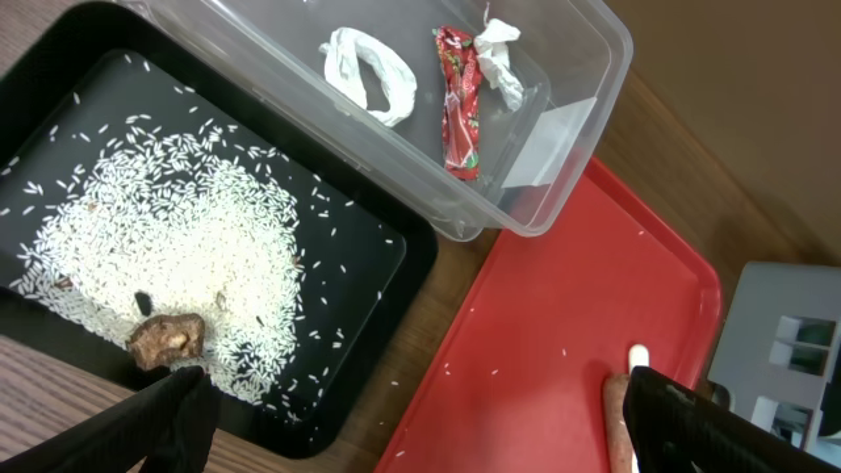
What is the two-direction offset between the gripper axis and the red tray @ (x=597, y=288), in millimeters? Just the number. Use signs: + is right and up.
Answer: 178, -162
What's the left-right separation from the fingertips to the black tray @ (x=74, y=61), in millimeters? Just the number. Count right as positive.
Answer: -211
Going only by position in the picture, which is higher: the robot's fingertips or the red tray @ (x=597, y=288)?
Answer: the red tray @ (x=597, y=288)
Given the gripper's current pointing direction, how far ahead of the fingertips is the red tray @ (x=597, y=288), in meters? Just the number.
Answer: 0.292
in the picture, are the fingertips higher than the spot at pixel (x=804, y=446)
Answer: yes
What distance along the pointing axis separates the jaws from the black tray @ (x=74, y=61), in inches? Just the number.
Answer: 8.2
